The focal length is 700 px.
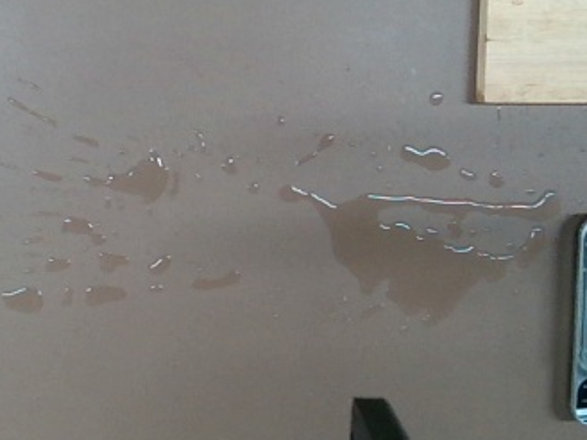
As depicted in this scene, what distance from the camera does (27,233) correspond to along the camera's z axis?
1.855 feet

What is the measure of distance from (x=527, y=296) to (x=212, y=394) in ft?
1.017

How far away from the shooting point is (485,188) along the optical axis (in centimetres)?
66.3

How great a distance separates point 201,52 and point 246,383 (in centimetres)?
29.9

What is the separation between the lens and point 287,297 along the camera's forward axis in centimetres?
63.6

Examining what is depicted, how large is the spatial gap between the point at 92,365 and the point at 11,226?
14.3 cm

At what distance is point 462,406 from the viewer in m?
0.702

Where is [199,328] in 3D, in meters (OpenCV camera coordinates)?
(-0.085, 0.096, 0.621)

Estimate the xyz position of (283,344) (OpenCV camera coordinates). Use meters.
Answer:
(-0.011, 0.112, 0.644)

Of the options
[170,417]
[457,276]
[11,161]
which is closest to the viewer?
[11,161]

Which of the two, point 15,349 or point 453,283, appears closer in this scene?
point 15,349

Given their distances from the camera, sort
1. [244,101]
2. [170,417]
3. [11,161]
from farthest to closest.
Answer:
[170,417], [244,101], [11,161]

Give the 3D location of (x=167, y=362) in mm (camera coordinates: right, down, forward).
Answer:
(-114, 127, 619)

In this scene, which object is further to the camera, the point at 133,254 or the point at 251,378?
the point at 251,378

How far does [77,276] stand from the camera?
0.584 meters

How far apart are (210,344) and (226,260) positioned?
78 mm

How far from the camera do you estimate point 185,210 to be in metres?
0.596

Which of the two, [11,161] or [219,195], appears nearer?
[11,161]

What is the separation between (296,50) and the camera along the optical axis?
0.593 meters

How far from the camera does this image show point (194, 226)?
1.972ft

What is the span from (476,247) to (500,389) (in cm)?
14.4

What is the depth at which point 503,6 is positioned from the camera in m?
0.620

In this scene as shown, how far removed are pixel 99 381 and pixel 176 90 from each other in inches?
10.47
